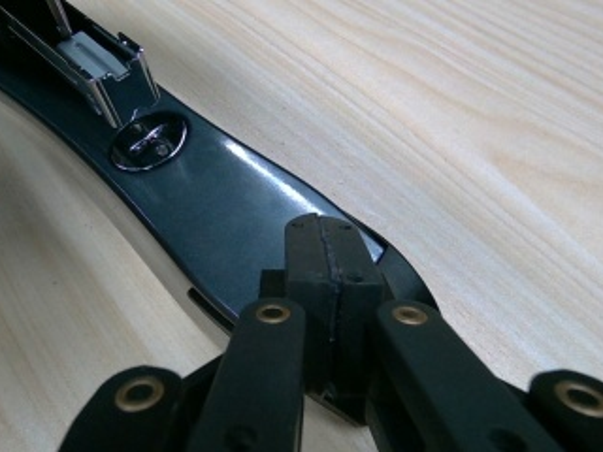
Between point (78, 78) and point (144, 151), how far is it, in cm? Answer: Straight line: 2.8 cm.
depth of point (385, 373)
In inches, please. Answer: 2.8 in, roughly.
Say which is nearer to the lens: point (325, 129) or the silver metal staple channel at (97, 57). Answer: I'd say the silver metal staple channel at (97, 57).
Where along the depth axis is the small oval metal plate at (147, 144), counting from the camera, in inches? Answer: The small oval metal plate at (147, 144) sits about 5.2 in away.
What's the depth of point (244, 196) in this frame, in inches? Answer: Point (244, 196) sits about 4.9 in away.
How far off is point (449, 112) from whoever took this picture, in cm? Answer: About 16.5 cm.
